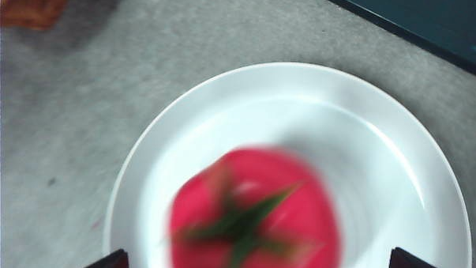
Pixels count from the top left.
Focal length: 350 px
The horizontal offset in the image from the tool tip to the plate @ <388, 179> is 66 millimeters to the right.
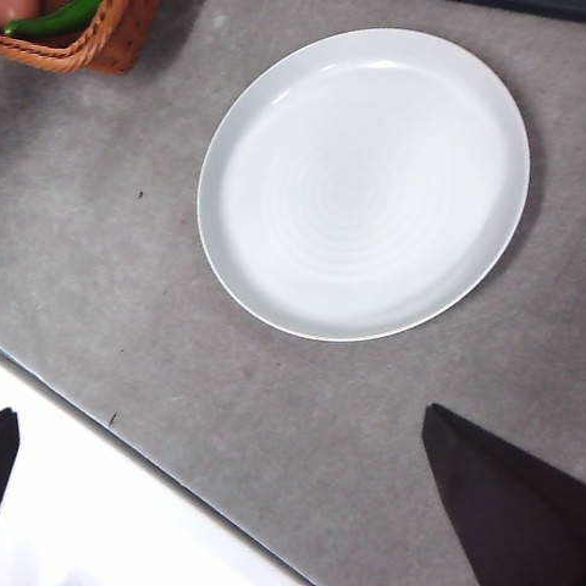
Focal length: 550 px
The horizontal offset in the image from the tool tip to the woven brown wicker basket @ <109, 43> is 78 millimeters to the left.
